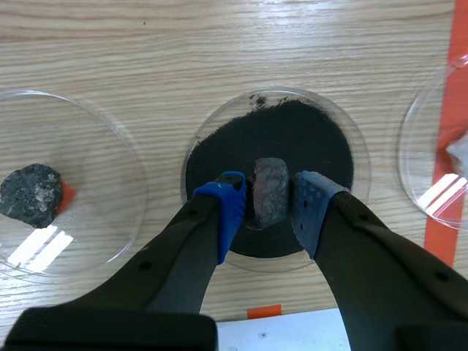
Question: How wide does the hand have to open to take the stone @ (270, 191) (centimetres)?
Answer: Approximately 1.7 cm

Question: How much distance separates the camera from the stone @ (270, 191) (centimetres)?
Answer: Approximately 12.4 cm

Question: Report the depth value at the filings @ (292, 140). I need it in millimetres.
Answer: Approximately 145 mm

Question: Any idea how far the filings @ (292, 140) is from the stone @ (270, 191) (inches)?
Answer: Approximately 1.4 in

